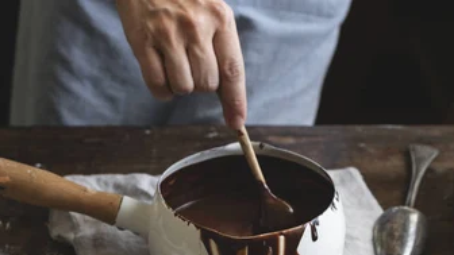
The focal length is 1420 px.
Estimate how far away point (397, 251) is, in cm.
108.6
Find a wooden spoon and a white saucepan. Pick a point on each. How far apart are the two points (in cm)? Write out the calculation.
Wooden spoon: pixel (269, 200), depth ≈ 102.9 cm
White saucepan: pixel (204, 248), depth ≈ 97.6 cm
Difference in the image plane ≈ 5.9 cm
Depth difference = 102.9 − 97.6 = 5.3 cm
Straight-line distance = √(difference in the image plane² + depth difference²) = √(5.9² + 5.3²) = 7.9 cm
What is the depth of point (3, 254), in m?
1.086
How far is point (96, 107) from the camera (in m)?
1.317
